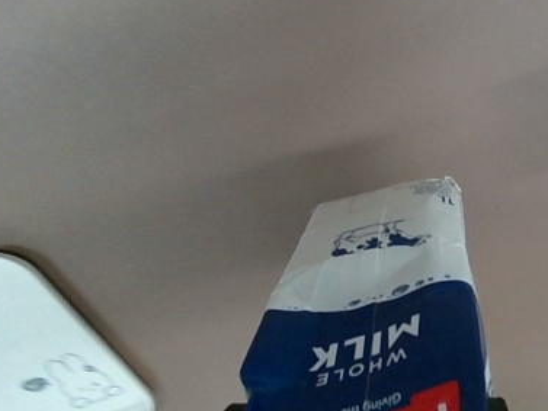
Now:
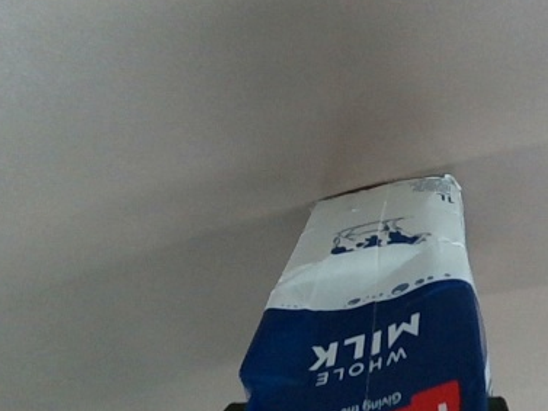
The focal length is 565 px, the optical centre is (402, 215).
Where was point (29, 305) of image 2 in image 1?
[384, 154]
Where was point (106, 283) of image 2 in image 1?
[445, 133]
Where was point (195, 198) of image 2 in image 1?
[527, 60]
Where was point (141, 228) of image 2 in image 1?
[482, 87]
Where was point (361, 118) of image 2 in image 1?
out of view
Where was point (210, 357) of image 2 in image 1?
[509, 193]
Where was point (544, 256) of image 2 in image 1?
out of view
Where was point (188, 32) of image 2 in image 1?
out of view
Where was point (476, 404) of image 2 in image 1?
on the gripper
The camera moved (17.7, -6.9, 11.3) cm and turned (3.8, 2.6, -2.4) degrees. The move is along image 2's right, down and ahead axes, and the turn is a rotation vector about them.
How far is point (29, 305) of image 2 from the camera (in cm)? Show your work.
In image 1: (384, 154)
Lens distortion: small
Without the rotation = (384, 154) rotated by (-3.8, -2.6, 2.4) degrees = (360, 190)
Parallax in x = 360 − 29 = 331 px
Pixels from centre = 360 − 402 = -42 px
Depth = (focal length × move right − pixels from centre × move ahead) / parallax = (565 × 17.7 − (-42) × 11.3) / 331 = (10000.5 − (-474.6)) / 331 = 10475.1 / 331 = 31.6 cm
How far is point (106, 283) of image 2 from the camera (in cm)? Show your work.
In image 1: (445, 133)
Lens distortion: small
Without the rotation = (445, 133) rotated by (-3.8, -2.6, 2.4) degrees = (422, 172)
Parallax in x = 422 − 106 = 316 px
Pixels from centre = 422 − 402 = 20 px
Depth = (focal length × move right − pixels from centre × move ahead) / parallax = (565 × 17.7 − 20 × 11.3) / 316 = (10000.5 − 226) / 316 = 9774.5 / 316 = 30.9 cm
